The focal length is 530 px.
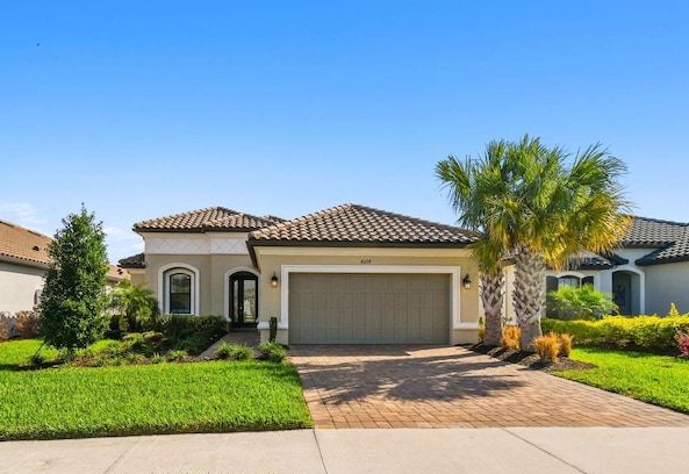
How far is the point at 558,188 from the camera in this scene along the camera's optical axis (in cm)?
1261

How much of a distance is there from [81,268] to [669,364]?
13609mm

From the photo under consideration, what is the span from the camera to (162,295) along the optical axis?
869 inches

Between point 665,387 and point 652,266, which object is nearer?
point 665,387

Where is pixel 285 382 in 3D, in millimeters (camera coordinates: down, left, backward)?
(2547, 1035, -9349)

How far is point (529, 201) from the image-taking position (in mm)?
13157

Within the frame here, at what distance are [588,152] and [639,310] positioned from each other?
12911 mm

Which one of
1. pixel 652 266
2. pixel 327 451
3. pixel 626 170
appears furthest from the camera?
pixel 652 266

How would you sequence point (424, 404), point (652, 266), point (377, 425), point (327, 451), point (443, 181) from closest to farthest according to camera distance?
point (327, 451)
point (377, 425)
point (424, 404)
point (443, 181)
point (652, 266)

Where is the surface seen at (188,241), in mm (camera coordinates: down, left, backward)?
(173, 6507, -22270)

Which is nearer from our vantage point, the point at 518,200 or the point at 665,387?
the point at 665,387

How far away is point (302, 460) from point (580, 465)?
2.81m

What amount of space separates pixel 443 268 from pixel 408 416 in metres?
8.70

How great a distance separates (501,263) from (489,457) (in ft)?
30.8

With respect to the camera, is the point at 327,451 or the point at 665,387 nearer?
the point at 327,451

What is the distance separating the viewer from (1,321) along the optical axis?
18667 mm

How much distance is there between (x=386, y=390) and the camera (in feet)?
29.9

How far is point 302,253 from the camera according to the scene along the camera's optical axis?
15.4 metres

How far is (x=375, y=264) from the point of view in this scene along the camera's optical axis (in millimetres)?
15505

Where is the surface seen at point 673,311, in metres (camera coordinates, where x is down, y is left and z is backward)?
(2.29, -10.03, -16.46)

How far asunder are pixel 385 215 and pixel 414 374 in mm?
7953

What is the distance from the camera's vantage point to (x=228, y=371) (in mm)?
10484

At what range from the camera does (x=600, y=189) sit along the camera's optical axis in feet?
42.2
